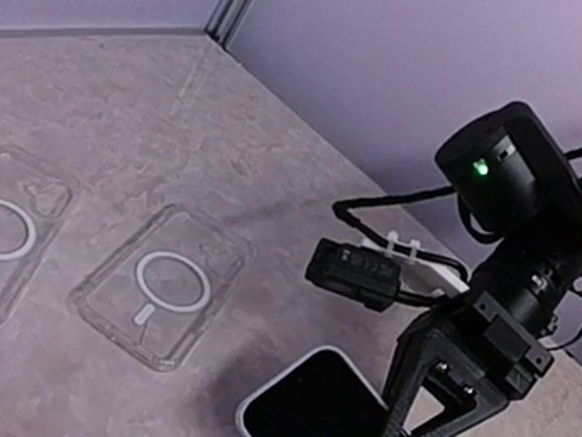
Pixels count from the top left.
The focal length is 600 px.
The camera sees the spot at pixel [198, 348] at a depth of 38.3 centimetres.
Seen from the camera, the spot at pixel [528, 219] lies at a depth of 35.3 centimetres.
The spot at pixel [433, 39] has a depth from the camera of 69.2 centimetres.
